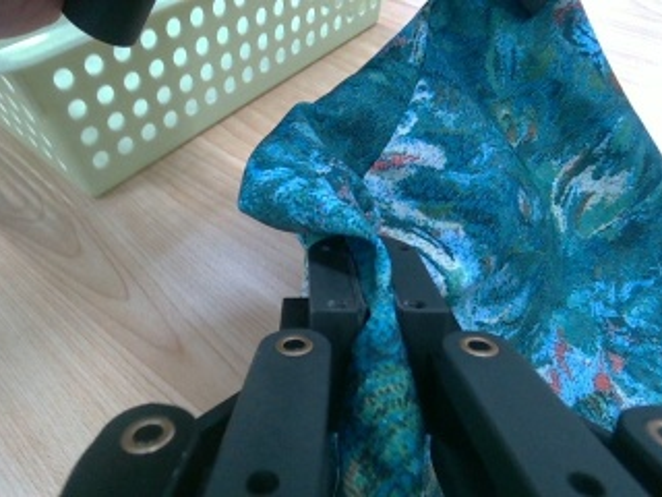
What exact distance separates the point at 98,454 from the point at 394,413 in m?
0.042

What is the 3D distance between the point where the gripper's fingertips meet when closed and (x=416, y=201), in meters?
0.035

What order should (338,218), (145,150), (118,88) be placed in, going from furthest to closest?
1. (145,150)
2. (118,88)
3. (338,218)

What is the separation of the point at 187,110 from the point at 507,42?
17.7cm

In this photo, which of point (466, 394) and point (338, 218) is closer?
point (466, 394)

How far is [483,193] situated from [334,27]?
23.9 cm

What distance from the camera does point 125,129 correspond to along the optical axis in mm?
229

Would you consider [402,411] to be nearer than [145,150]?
Yes

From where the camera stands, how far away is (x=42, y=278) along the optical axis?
0.688 feet

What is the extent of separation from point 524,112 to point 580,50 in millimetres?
26

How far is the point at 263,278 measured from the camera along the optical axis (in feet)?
0.697

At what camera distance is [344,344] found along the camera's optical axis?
78 millimetres

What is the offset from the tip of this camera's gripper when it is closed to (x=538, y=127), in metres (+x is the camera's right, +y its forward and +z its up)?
(0.068, 0.050, 0.050)

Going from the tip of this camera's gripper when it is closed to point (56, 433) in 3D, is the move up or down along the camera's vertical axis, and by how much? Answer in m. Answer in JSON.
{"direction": "down", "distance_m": 0.064}

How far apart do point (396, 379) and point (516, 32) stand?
126 millimetres

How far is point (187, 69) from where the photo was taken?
0.239m

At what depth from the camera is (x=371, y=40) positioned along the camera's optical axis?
35.1 cm

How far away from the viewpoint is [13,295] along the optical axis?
20.3 centimetres

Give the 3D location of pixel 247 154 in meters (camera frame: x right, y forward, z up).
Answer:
(-0.050, 0.266, 0.056)

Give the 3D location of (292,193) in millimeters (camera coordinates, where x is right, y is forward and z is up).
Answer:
(-8, 94, 11)

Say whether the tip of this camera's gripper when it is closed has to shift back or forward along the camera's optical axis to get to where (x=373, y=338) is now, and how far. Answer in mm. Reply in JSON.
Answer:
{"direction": "back", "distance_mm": 36}

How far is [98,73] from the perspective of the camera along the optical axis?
7.89 inches

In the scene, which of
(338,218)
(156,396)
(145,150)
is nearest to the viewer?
(338,218)

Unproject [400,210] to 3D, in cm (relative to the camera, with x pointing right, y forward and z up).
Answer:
(2.0, 13.2, 1.1)

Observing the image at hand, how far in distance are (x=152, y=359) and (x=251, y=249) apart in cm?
6.8

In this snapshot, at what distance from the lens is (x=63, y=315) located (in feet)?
0.649

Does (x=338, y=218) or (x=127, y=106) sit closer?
(x=338, y=218)
